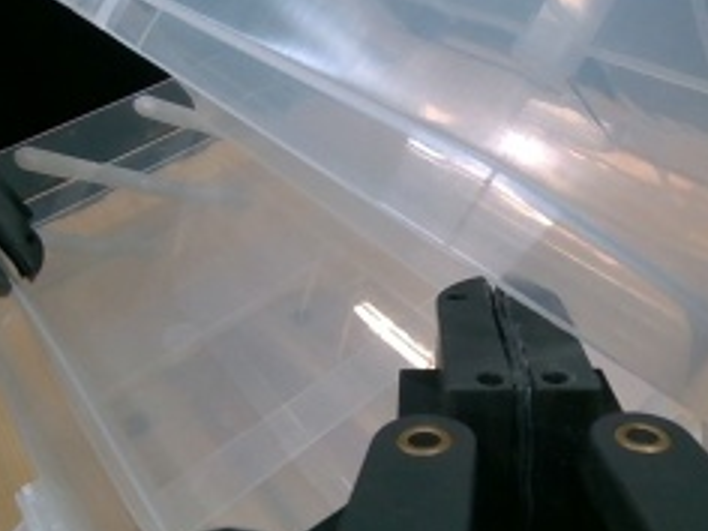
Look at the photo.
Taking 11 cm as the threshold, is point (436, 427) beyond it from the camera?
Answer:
No.
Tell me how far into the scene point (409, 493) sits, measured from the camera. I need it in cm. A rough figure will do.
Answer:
6 cm.
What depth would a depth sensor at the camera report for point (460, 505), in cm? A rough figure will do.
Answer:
6 cm.
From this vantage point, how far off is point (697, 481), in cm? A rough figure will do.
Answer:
6 cm.
